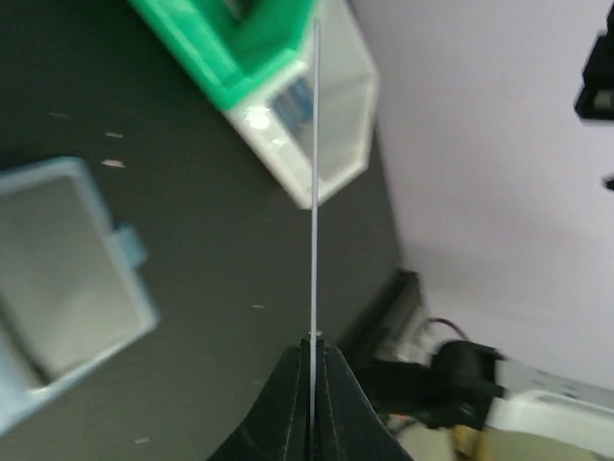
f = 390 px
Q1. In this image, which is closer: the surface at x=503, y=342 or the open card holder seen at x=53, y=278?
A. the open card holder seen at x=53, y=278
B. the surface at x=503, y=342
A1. A. the open card holder seen at x=53, y=278

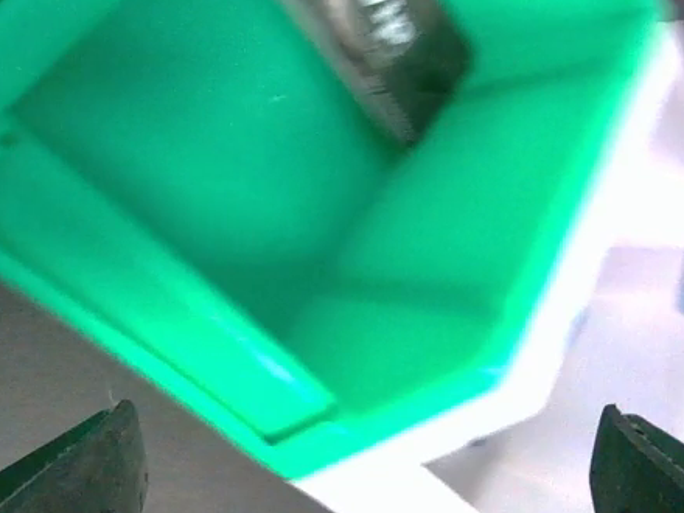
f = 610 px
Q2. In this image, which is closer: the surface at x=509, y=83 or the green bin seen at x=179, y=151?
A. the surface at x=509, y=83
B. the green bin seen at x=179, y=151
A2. B. the green bin seen at x=179, y=151

